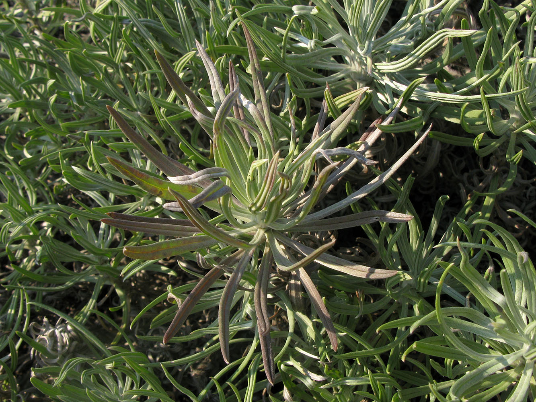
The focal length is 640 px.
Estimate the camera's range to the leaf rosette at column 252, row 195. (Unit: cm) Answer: Roughly 34.2 cm
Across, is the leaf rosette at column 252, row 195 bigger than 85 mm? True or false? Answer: True
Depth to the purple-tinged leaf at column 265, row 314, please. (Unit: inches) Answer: Roughly 12.6 in
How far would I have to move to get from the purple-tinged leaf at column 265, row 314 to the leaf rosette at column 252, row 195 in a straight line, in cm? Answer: Roughly 6.3 cm
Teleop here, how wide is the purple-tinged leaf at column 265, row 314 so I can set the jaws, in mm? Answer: Roughly 6 mm
